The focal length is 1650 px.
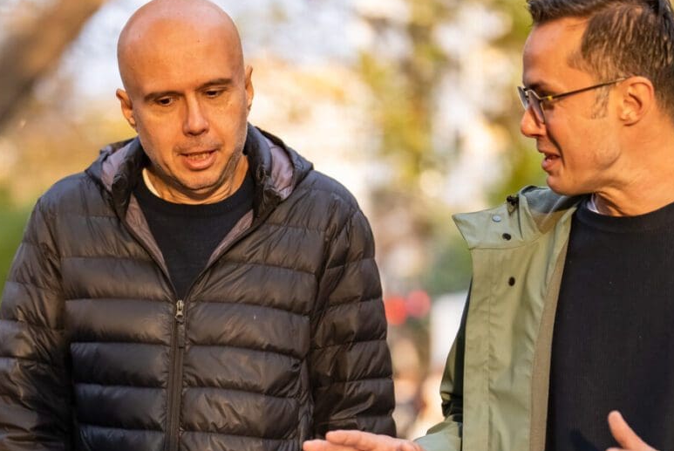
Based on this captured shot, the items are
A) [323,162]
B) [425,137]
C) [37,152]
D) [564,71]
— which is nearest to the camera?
[564,71]

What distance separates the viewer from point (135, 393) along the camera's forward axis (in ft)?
11.8

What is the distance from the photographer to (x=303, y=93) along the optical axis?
1891 centimetres

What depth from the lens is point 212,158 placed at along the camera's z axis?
3.66 m

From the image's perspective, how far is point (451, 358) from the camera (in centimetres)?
377

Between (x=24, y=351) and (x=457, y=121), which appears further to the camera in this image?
(x=457, y=121)

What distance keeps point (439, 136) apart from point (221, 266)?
1811cm

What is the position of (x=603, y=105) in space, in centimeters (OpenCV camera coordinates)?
(53, -24, 335)

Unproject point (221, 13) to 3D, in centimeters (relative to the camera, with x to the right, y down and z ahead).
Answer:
(-26, -47, 370)

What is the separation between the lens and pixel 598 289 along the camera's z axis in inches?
135

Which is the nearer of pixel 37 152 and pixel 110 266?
pixel 110 266

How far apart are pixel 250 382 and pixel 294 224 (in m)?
0.38

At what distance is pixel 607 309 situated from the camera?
3.39 meters

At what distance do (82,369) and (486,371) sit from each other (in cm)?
90

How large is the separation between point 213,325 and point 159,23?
676mm

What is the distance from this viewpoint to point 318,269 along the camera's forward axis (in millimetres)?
3747

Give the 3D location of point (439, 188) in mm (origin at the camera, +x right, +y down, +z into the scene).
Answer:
(2566, -919, 42121)

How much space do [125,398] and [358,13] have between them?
42.2ft

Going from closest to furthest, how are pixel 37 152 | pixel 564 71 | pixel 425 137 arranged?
pixel 564 71 → pixel 425 137 → pixel 37 152

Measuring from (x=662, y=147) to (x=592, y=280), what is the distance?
0.30 metres

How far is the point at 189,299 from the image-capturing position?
12.0ft

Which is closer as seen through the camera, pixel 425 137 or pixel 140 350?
pixel 140 350

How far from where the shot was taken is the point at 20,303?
3.74 m
